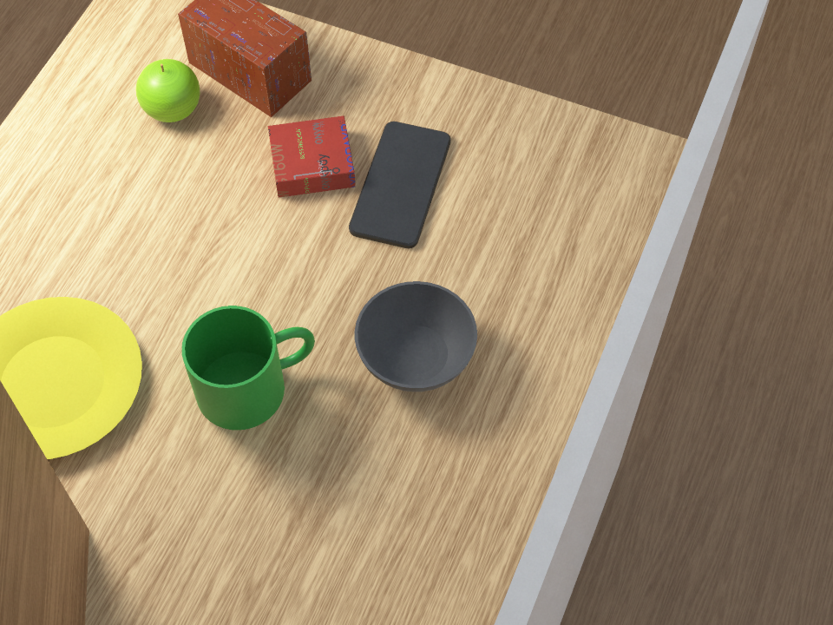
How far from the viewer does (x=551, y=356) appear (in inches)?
49.98

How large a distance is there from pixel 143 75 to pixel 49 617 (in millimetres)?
605

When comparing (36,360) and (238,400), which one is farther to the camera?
(36,360)

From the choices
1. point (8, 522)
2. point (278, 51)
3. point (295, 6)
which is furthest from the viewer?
point (295, 6)

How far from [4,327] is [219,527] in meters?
0.30

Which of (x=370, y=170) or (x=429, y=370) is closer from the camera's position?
(x=429, y=370)

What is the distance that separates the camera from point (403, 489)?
3.934ft

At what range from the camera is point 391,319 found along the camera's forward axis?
1.28 m

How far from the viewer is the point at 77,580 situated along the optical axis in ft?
3.67

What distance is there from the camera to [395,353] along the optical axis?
1267mm

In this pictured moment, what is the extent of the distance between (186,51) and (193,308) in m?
0.34

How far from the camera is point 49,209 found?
1.36 meters

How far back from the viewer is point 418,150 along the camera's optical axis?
54.59 inches

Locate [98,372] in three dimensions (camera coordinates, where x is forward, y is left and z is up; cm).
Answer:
(125.7, 30.6, -5.8)

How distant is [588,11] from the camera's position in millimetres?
2635

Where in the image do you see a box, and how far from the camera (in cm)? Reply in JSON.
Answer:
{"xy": [311, 156], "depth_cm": 135.9}

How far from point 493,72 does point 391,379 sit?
56.15 inches

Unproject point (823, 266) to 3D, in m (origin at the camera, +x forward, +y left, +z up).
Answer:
(2.325, -0.724, 0.083)

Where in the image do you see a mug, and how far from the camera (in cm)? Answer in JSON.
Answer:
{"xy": [236, 358], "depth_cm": 126.4}
